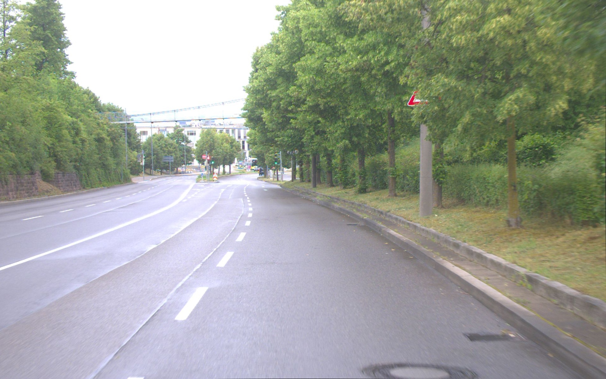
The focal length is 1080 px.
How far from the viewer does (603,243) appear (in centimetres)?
1476

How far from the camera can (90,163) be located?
242 ft

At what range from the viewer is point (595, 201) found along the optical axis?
16543 mm

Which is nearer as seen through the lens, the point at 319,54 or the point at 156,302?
the point at 156,302

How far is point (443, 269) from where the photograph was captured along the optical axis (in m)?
16.3

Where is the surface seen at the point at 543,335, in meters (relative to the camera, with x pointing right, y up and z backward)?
(2.12, -1.31, -9.48)

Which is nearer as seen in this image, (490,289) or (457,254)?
(490,289)

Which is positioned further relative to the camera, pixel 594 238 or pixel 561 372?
pixel 594 238

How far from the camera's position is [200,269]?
53.1 feet

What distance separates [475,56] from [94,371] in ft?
33.1

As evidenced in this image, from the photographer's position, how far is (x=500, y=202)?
23.8 meters

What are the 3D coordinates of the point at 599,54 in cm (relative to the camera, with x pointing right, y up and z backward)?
(230, 101, -835)

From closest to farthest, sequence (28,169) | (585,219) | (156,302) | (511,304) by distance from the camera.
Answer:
(511,304), (156,302), (585,219), (28,169)

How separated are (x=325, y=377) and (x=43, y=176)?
48.7 metres

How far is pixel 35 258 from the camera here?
18.1 m

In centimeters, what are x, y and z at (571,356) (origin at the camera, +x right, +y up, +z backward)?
(214, -134, -856)

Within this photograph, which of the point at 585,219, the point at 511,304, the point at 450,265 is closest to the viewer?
the point at 511,304

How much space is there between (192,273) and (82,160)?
57.6 meters

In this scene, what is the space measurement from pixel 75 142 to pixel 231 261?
164 feet

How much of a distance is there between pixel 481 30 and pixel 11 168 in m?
32.7

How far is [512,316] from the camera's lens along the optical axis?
35.3 feet

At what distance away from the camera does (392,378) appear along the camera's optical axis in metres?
7.99

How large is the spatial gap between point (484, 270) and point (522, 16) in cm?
514
